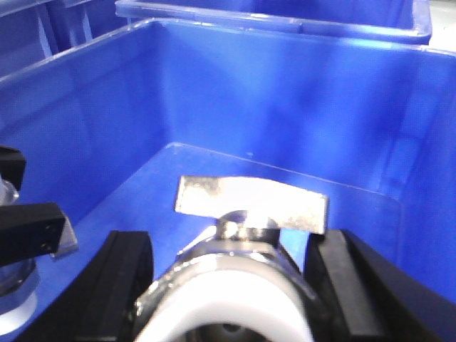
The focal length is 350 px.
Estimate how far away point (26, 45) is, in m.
0.43
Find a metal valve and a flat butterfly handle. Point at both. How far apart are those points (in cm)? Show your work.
Metal valve: at (242, 249), depth: about 9.7 cm
Flat butterfly handle: at (251, 203), depth: about 10.9 cm
Offset in the image plane: about 1.2 cm
Depth offset = 10.9 - 9.7 = 1.2 cm
Straight-line distance = sqrt(offset in the image plane^2 + depth offset^2) = sqrt(1.2^2 + 1.2^2) = 1.7 cm
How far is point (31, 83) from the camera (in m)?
0.27
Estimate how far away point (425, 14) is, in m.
0.37
